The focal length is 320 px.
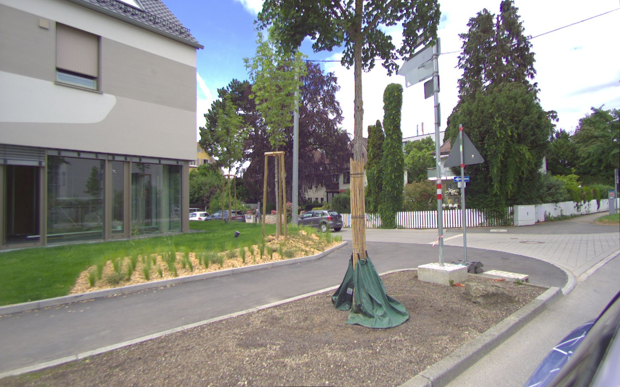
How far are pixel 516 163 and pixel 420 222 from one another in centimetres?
594

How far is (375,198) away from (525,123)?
923cm

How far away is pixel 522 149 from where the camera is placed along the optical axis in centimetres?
1708

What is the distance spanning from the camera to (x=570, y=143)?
40702 mm

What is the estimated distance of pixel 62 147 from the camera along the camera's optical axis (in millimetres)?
9206

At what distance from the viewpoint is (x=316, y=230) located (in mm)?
21997

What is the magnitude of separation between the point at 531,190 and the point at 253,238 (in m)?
17.6

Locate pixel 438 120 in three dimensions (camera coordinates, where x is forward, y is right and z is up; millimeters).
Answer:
(5681, 2347, 1189)

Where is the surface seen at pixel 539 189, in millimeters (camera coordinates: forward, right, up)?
(18743, 13678, 18)

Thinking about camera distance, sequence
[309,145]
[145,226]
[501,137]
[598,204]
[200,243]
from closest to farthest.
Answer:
[200,243] → [145,226] → [501,137] → [598,204] → [309,145]

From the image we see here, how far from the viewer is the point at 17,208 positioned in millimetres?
12400

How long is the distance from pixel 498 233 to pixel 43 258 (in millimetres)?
16454

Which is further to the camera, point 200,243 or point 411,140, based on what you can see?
point 411,140

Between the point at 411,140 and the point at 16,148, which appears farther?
the point at 411,140

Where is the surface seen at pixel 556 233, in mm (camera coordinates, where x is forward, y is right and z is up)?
(14094, 11039, -1870)

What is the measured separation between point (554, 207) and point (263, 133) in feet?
85.5

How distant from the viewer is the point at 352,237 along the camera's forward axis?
16258 mm

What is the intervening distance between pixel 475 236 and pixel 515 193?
622cm

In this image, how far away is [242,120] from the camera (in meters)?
15.5

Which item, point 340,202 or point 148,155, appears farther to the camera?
point 340,202

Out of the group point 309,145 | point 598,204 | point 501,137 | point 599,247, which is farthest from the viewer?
point 309,145

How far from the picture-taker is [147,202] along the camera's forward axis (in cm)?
1446

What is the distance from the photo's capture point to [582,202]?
75.6 ft
